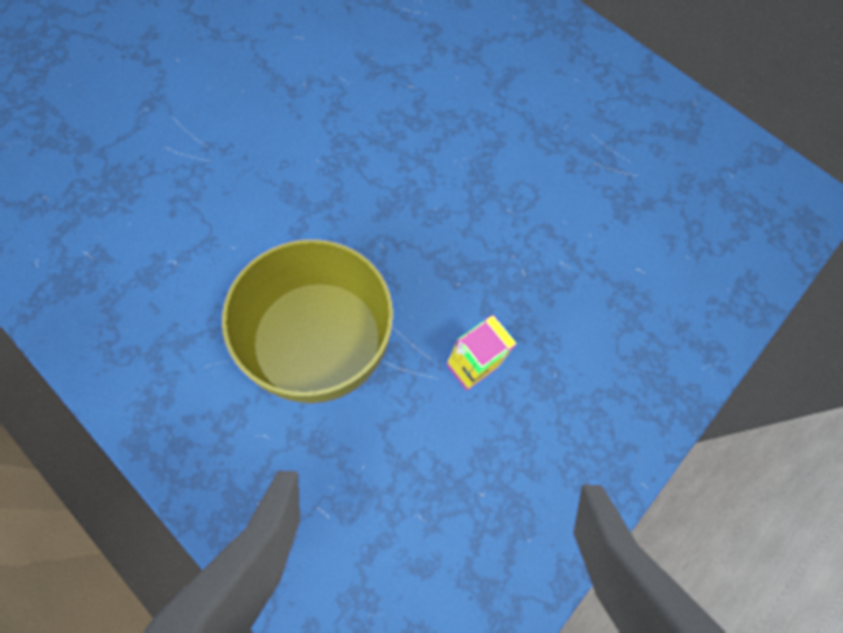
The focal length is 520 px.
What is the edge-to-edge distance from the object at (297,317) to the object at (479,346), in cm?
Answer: roughly 5 cm
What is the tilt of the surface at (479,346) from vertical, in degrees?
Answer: roughly 89 degrees
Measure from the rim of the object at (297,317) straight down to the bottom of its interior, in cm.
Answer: roughly 6 cm
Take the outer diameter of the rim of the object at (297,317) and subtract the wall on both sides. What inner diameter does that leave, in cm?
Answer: roughly 12 cm
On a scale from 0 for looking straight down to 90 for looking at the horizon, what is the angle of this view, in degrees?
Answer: roughly 22 degrees
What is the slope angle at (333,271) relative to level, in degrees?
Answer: roughly 80 degrees
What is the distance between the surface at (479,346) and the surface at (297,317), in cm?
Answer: roughly 16 cm
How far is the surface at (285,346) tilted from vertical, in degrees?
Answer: roughly 90 degrees
